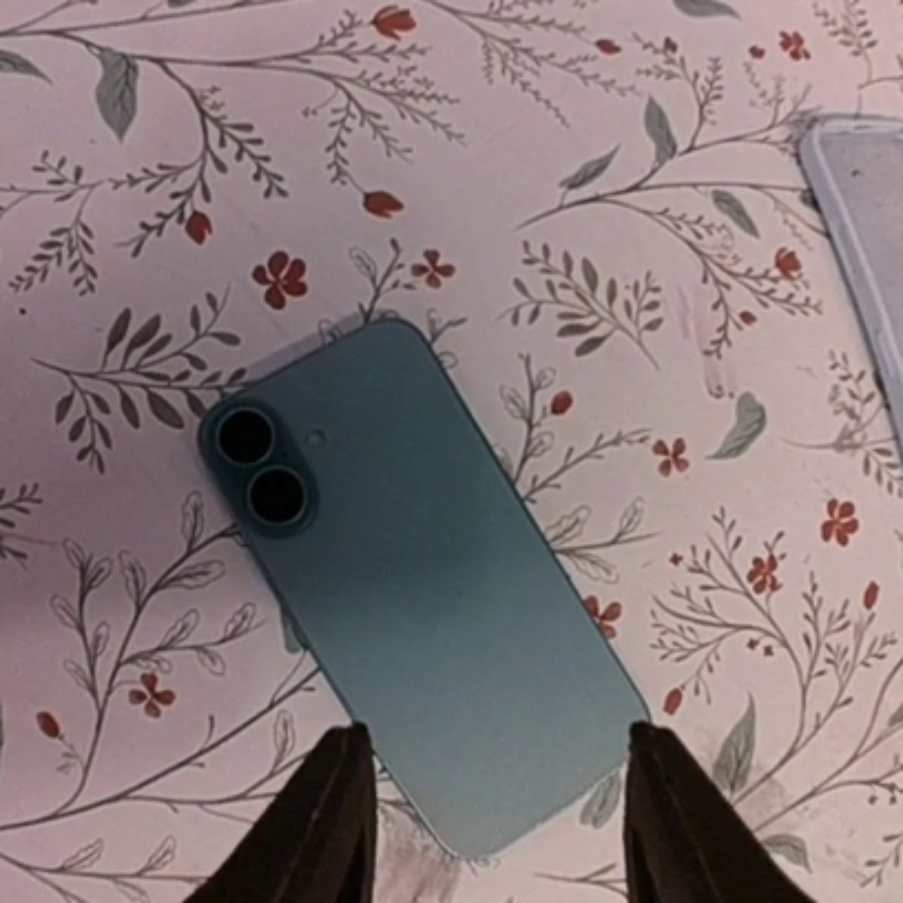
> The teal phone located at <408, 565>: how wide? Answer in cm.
6.9 centimeters or so.
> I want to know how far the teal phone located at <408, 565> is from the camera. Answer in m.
It's 0.196 meters away.
